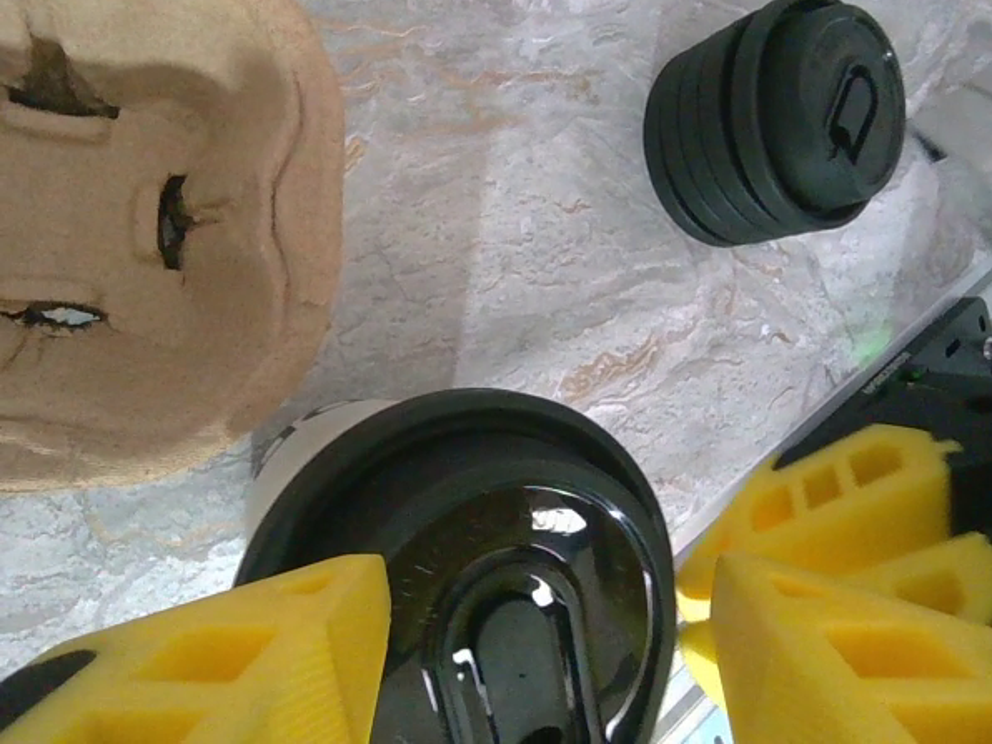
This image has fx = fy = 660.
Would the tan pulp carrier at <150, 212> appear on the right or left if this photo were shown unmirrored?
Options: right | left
left
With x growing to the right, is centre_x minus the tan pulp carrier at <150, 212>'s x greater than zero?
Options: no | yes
yes
